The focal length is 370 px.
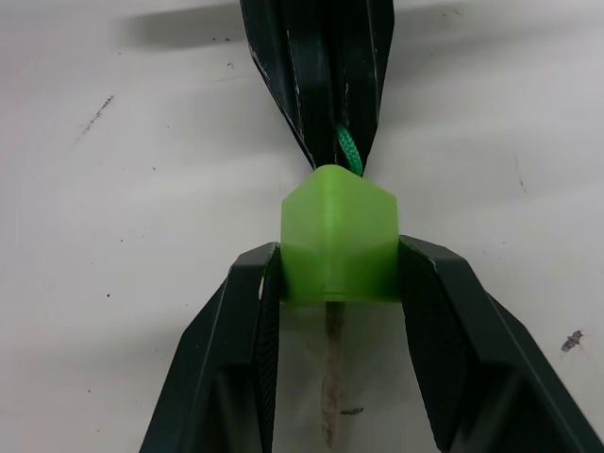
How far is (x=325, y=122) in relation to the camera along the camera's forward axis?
0.305 feet

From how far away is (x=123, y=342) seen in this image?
9.4cm

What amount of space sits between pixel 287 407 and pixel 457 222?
66 millimetres

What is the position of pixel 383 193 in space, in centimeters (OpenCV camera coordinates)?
(2.0, -0.7, 9.2)

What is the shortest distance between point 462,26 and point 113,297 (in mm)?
141

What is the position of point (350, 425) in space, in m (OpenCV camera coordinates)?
(0.011, 0.047, 0.085)

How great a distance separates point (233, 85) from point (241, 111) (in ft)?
0.036

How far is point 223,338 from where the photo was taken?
0.062m

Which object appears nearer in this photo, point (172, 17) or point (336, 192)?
point (336, 192)

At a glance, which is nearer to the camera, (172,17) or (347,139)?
(347,139)

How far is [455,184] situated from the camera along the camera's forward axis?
0.107 meters

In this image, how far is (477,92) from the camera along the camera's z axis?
0.117 metres

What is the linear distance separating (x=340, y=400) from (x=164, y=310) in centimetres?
4.9

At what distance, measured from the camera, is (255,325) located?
6.4 centimetres

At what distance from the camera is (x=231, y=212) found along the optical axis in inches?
4.13

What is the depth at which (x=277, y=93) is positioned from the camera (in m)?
0.093

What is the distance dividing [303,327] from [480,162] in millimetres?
71

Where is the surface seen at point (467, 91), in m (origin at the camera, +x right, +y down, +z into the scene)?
(0.053, -0.043, 0.117)

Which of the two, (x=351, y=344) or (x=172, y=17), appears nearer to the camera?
(x=351, y=344)

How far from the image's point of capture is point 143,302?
0.318 feet

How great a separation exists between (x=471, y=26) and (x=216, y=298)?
0.125 metres
